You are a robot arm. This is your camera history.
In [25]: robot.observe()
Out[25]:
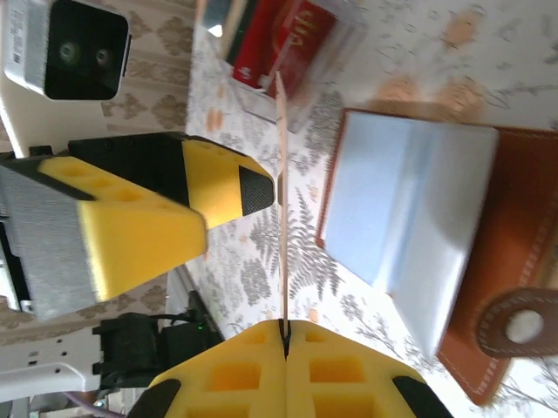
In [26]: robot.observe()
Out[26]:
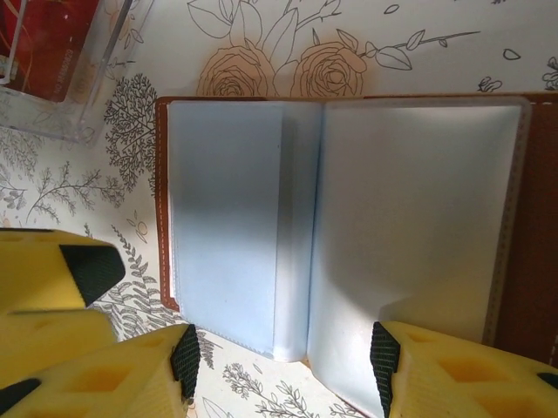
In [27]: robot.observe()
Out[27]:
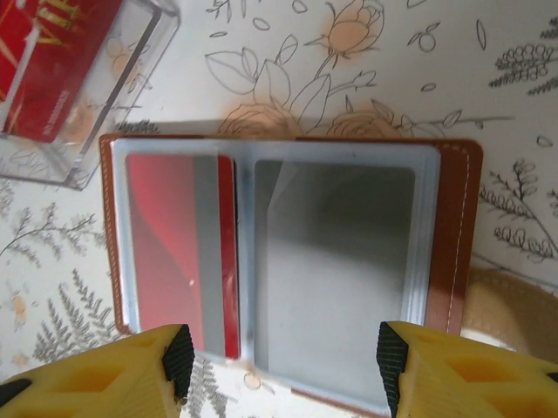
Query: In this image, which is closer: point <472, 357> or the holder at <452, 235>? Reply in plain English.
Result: Of point <472, 357> and the holder at <452, 235>, the shallower in depth is point <472, 357>.
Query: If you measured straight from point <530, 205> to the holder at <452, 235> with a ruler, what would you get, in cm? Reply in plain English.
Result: The vector from point <530, 205> to the holder at <452, 235> has a length of 2.4 centimeters.
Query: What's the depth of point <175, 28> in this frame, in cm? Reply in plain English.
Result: In this image, the depth of point <175, 28> is roughly 14.1 centimeters.
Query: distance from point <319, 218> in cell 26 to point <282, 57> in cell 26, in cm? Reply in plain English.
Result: The real-world distance between point <319, 218> in cell 26 and point <282, 57> in cell 26 is approximately 6.1 centimeters.
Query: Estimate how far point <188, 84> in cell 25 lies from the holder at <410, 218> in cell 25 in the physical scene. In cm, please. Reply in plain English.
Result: The Euclidean distance from the holder at <410, 218> in cell 25 to point <188, 84> in cell 25 measures 61.7 centimeters.
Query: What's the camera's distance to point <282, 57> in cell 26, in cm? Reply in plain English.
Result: The scene depth at point <282, 57> in cell 26 is 12.3 centimeters.
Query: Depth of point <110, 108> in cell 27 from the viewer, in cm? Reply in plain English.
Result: Point <110, 108> in cell 27 appears at a camera distance of 16.2 centimeters.
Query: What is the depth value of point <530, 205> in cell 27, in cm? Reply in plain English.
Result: The z-distance from the camera to point <530, 205> in cell 27 is 10.1 centimeters.
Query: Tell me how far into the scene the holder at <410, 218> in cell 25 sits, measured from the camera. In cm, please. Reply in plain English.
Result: The image puts the holder at <410, 218> in cell 25 at a depth of 18.0 centimeters.
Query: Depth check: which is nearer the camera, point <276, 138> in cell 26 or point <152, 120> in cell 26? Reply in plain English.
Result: Of point <276, 138> in cell 26 and point <152, 120> in cell 26, the shallower in depth is point <276, 138> in cell 26.
